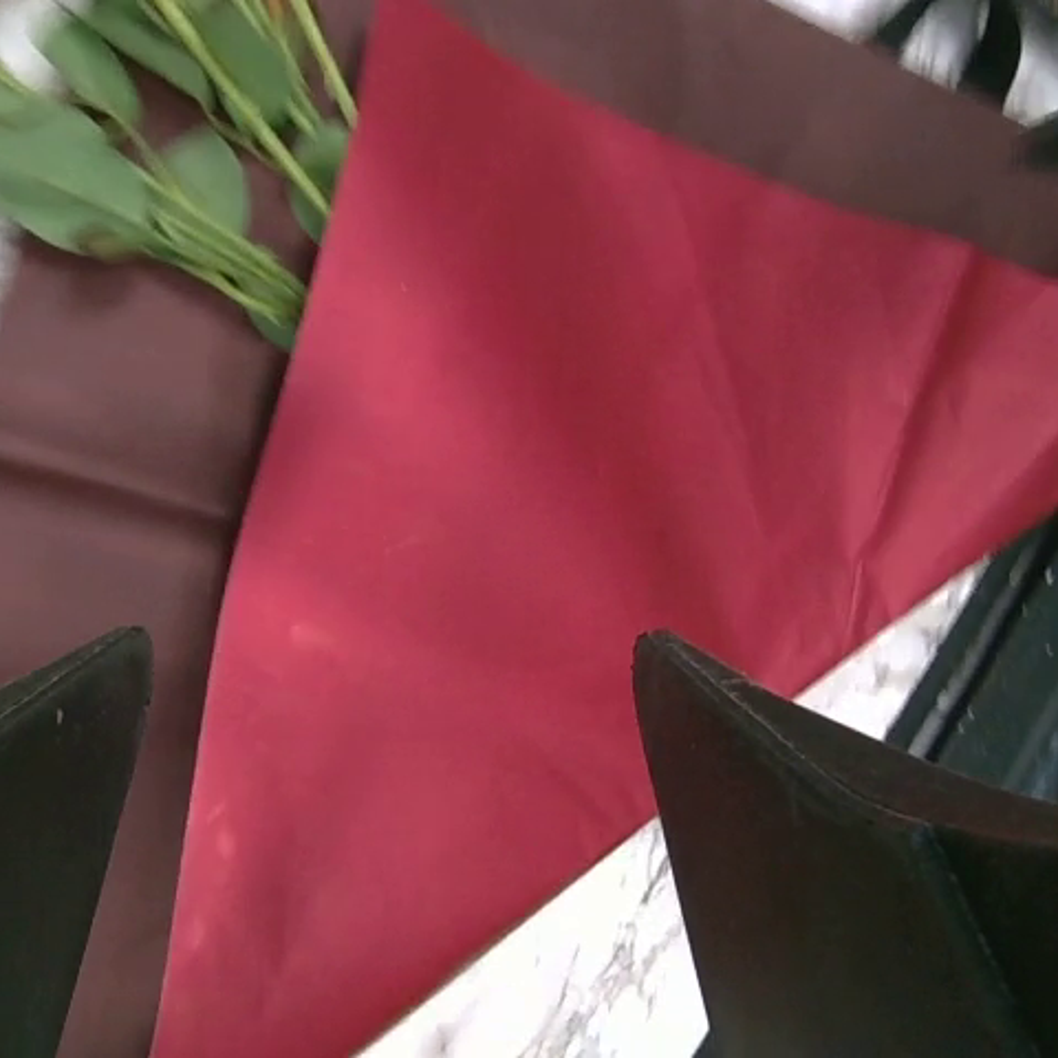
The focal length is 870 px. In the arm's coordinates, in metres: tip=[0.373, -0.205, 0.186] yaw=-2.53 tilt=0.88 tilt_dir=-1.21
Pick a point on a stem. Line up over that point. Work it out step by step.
Stem: at (314, 34)
Going straight down, the gripper lands at: (281, 585)
Gap right in the picture ≈ 0.009 m
Gap up in the picture ≈ 0.172 m
Picture right, in the arm's axes = (cos(yaw), sin(yaw)) = (cos(-2.53), sin(-2.53)) = (-0.819, -0.574)
Picture up, in the arm's axes = (-sin(yaw), cos(yaw)) = (0.574, -0.819)
Move = gap right * picture right + gap up * picture up = 0.009 * (-0.819, -0.574) + 0.172 * (0.574, -0.819) = (0.091, -0.146) m
Target = tip + move = (0.373, -0.205) + (0.091, -0.146) = (0.464, -0.351) m
Distance to move = sqrt(0.091^2 + (-0.146)^2) = 0.172 m
Lined up before moving (within 0.02 m)? 0.172 >= 0.02, so no
